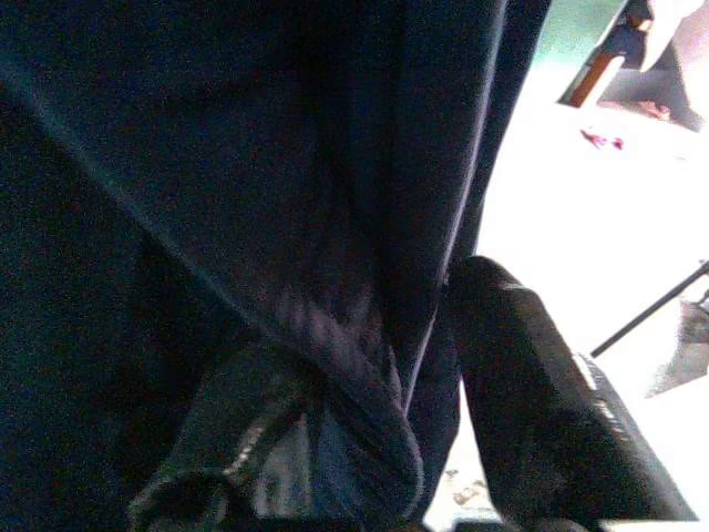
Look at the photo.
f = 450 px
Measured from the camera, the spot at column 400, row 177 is 7.9 centimetres away.
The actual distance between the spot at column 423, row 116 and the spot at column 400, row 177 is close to 1.1 centimetres.
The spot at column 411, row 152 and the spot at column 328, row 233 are 2.0 centimetres apart.
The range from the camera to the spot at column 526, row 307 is 7.5 centimetres.
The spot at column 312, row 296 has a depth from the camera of 7.0 centimetres.
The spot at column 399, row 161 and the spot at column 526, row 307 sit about 3.2 centimetres from each other.
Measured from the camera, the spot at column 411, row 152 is 7.6 centimetres away.
